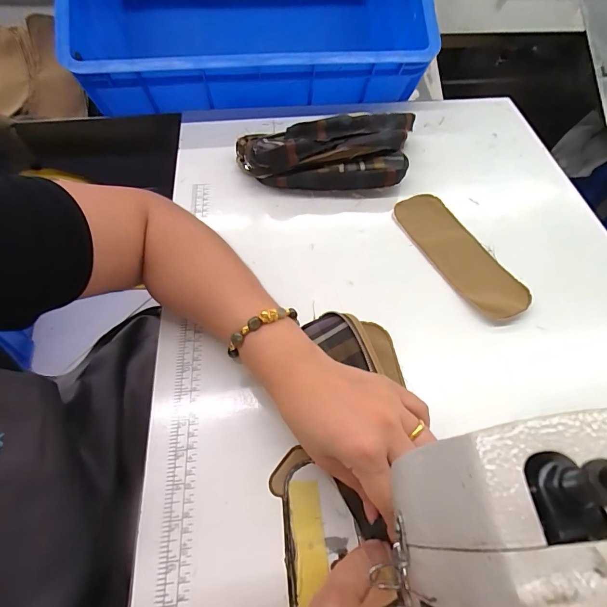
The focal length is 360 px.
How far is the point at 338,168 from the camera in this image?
443 millimetres

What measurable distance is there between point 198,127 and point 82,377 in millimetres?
379

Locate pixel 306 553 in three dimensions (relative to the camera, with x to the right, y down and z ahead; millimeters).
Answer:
(2, 187, 266)

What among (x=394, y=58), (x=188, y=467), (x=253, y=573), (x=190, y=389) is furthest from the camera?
(x=394, y=58)

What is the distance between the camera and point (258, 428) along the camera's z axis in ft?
1.023

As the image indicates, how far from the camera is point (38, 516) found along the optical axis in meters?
0.263

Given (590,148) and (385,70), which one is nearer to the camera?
(385,70)

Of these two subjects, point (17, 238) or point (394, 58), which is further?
point (394, 58)

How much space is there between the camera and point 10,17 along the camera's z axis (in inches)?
26.68

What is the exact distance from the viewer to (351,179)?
448 mm

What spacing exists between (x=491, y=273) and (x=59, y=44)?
24.05 inches

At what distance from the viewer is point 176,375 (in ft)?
1.100

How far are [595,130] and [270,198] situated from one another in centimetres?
113.9

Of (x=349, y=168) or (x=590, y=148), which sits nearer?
(x=349, y=168)

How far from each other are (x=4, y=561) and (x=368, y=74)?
2.158ft

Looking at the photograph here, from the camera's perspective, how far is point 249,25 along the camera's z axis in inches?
28.19

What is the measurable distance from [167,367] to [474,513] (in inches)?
11.76

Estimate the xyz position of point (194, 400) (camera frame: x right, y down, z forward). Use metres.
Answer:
(-0.098, 0.087, 0.323)

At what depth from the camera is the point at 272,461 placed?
299mm

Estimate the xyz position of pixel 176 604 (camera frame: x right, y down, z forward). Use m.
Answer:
(-0.088, 0.210, 0.248)

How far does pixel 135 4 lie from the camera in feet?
2.237

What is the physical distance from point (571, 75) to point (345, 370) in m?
2.018

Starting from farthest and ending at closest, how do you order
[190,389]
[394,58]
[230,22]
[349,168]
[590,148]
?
[590,148], [230,22], [394,58], [349,168], [190,389]
